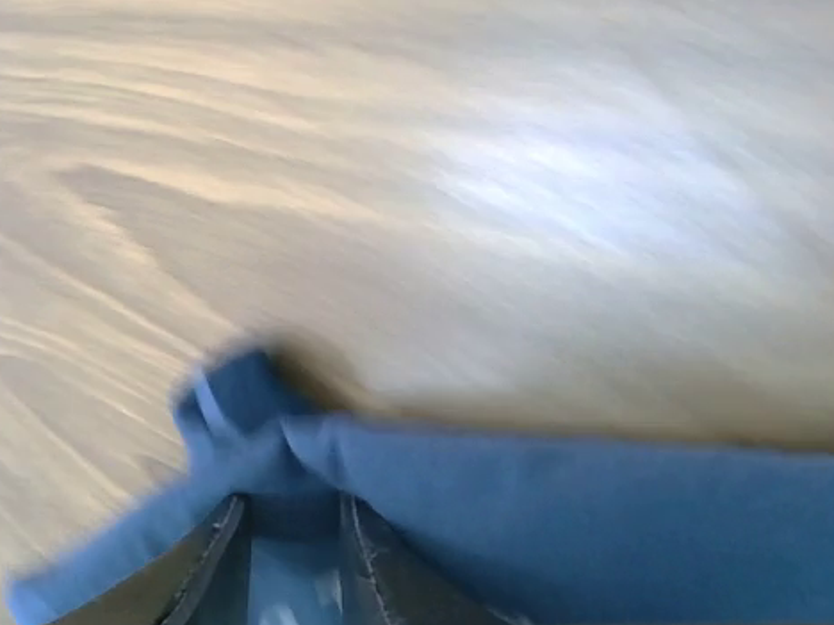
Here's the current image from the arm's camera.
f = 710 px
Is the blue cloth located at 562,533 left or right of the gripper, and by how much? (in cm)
4.5 to the right
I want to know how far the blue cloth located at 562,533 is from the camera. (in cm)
11.6
